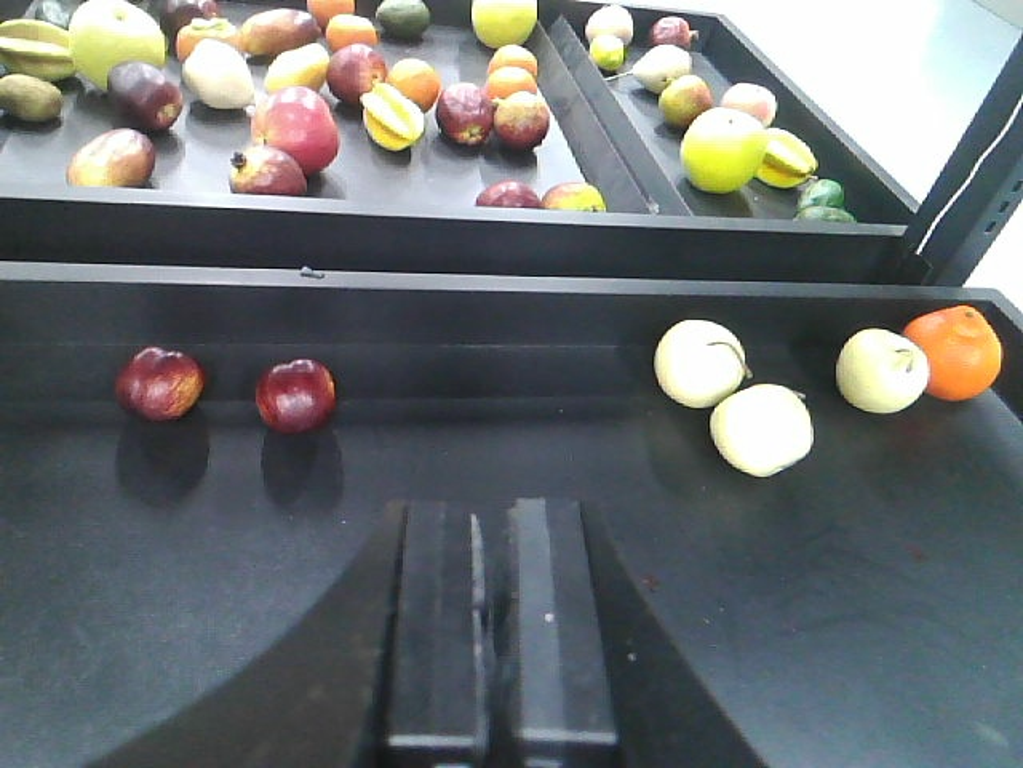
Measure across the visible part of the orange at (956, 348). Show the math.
Actual size ≈ 9.0 cm
Opposite edges: (940, 309), (975, 395)
Apparent size = √((975 - 940)² + (395 - 309)²) = 93 px
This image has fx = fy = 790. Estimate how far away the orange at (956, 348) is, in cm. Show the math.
Distance = focal length · actual size / apparent size = 790 · 9.0 / 93 = 76.5 cm
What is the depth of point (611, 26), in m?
1.312
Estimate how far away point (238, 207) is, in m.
0.741
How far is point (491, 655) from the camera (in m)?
0.088
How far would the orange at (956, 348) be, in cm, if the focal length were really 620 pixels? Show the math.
Distance = focal length · actual size / apparent size = 620 · 9.0 / 93 = 60.0 cm
